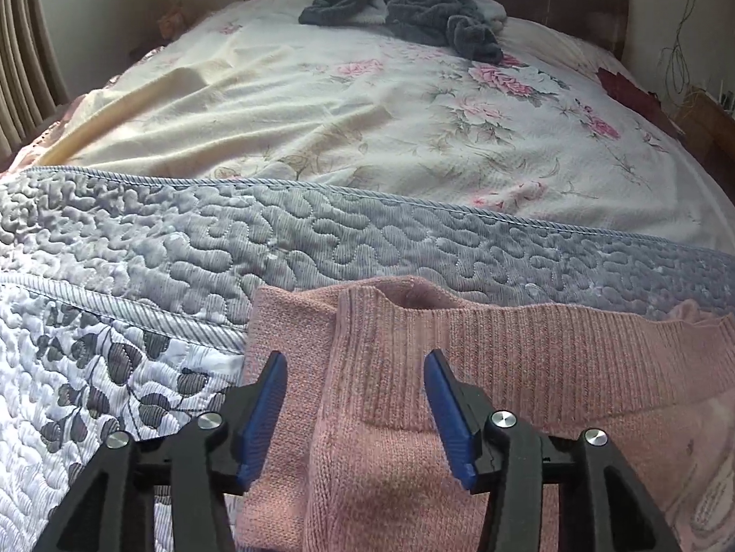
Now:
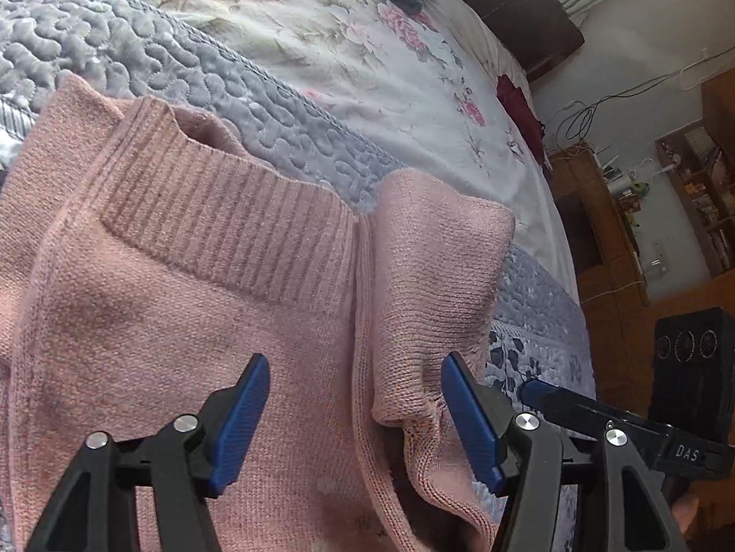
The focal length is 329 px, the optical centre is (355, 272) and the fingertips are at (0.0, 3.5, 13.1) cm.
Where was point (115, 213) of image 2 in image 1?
[372, 408]
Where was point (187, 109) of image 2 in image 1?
[389, 278]
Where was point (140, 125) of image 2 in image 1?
[360, 320]
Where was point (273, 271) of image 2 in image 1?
[533, 401]
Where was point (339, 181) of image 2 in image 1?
[541, 277]
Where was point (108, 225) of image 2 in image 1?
[370, 422]
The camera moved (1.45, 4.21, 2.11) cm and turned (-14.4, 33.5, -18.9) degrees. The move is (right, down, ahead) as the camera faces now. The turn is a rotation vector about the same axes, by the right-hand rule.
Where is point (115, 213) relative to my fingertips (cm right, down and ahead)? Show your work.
Same point in image 1: (372, 408)
Lens distortion: too large to triangulate
Depth by eye ≈ 11.9 cm
Right of the camera ≈ -11.0 cm
Down from the camera ≈ -2.7 cm
From the fingertips = (right, down, depth) - fingertips = (-11.0, -2.7, 11.9) - (0.0, 3.5, 13.1) = (-11.0, -6.2, -1.2) cm
Between the fingers? no
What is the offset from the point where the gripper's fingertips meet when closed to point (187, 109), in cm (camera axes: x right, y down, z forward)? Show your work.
Same point in image 1: (389, 278)
Lens distortion: too large to triangulate
Depth by eye ≈ 16.7 cm
Right of the camera ≈ -10.5 cm
Down from the camera ≈ -10.1 cm
From the fingertips = (right, down, depth) - fingertips = (-10.5, -10.1, 16.7) - (0.0, 3.5, 13.1) = (-10.5, -13.6, 3.6) cm
Between the fingers? no
